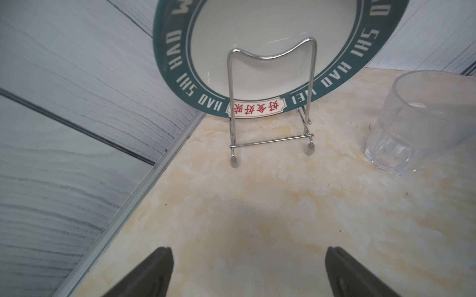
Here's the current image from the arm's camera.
Q: How deep is the green-rimmed plate seen at [200, 29] relative to the fingertips, in the gripper's pointing direction?
A: 9 cm
Q: Aligning with the green-rimmed plate seen at [200, 29]. Lateral correction? Vertical correction?
A: Left: 3 cm / up: 11 cm
